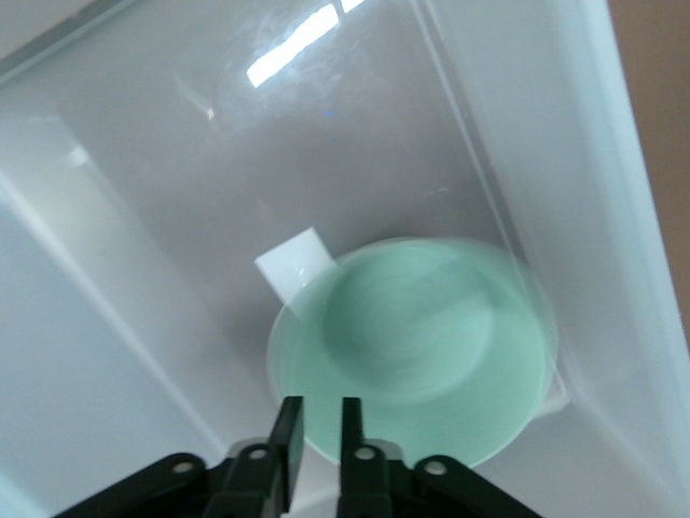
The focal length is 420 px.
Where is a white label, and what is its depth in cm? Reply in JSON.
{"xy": [293, 264], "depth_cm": 21.7}
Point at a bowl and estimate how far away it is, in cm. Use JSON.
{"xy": [414, 344], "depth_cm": 23.0}
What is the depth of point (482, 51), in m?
0.18
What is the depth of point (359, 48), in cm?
18.0
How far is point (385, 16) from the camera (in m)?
0.17
